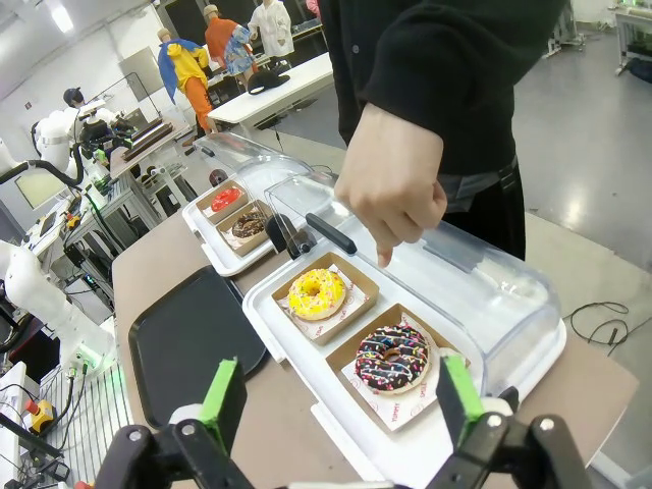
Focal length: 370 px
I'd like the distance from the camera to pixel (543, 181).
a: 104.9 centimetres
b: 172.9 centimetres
b: 172.9 centimetres
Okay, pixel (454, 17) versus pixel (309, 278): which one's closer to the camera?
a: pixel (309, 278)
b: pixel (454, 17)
b: pixel (454, 17)
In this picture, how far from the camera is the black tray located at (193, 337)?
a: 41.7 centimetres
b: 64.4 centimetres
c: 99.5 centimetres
b: 64.4 centimetres
